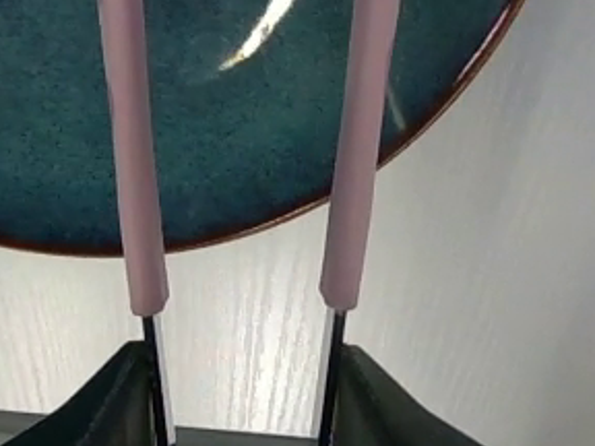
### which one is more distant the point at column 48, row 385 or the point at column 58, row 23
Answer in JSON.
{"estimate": "point at column 48, row 385"}

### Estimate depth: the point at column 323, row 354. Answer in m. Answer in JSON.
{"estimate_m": 0.28}

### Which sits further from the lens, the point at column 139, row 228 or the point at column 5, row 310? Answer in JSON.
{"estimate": "point at column 5, row 310"}

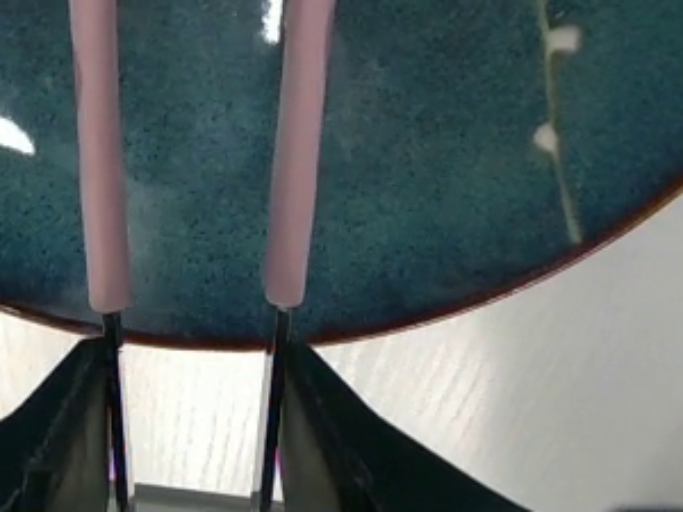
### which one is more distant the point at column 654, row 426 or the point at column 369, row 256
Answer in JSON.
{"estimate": "point at column 654, row 426"}

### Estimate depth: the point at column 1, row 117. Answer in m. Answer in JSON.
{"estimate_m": 0.18}

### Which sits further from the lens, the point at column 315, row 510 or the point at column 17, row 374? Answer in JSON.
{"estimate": "point at column 17, row 374"}

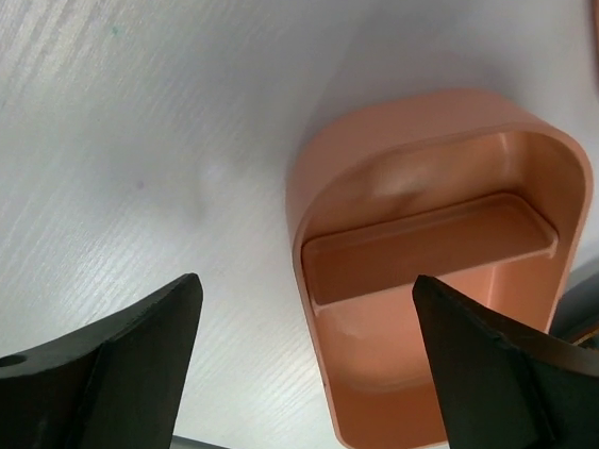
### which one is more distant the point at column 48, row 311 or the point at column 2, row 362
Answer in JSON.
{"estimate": "point at column 48, row 311"}

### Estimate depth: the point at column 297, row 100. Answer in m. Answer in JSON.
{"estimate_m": 0.15}

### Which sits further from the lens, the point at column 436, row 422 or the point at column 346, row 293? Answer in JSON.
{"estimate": "point at column 436, row 422"}

